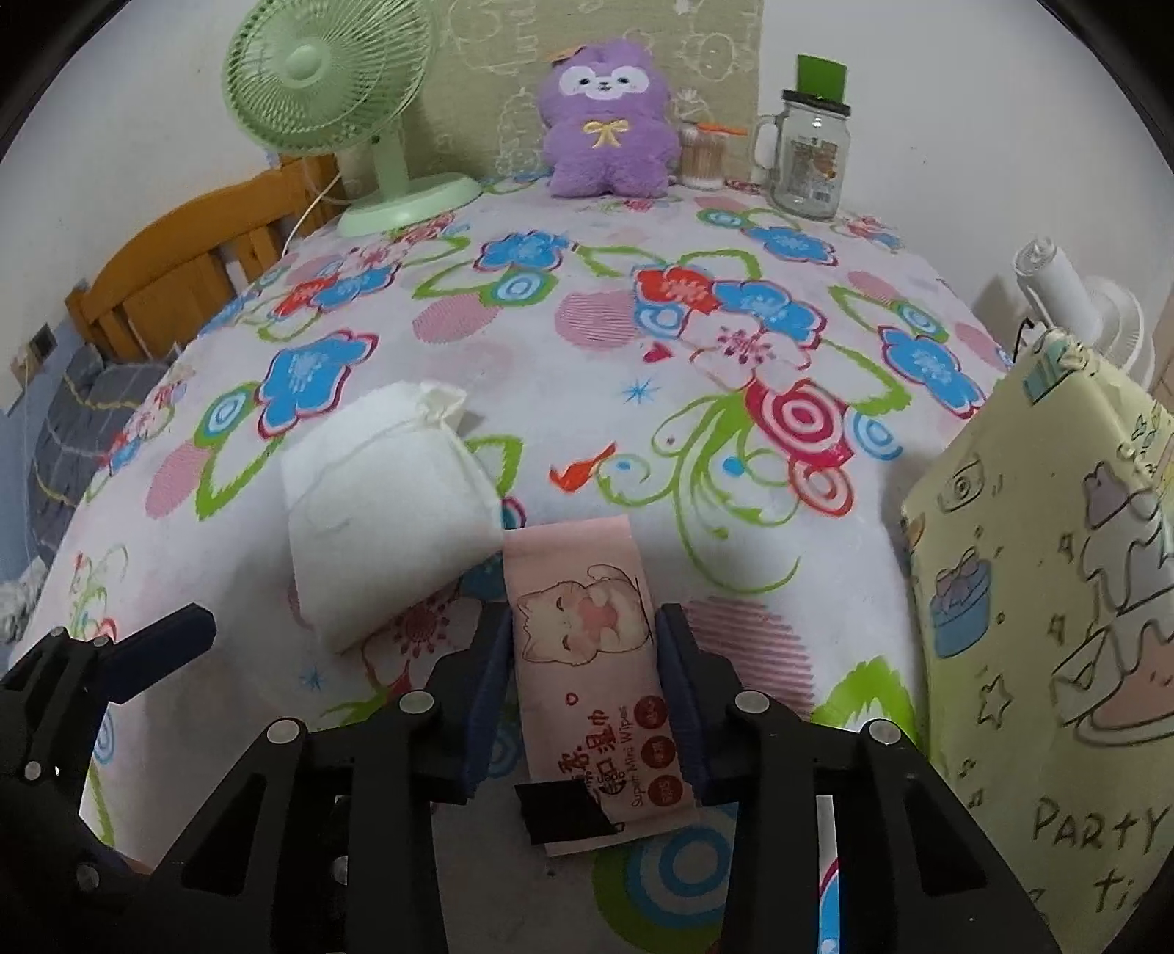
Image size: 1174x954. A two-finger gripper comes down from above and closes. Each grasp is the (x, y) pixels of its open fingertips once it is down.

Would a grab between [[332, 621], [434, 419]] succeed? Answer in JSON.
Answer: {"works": false, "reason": "too_narrow"}

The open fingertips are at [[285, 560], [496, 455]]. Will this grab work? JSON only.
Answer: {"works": true}

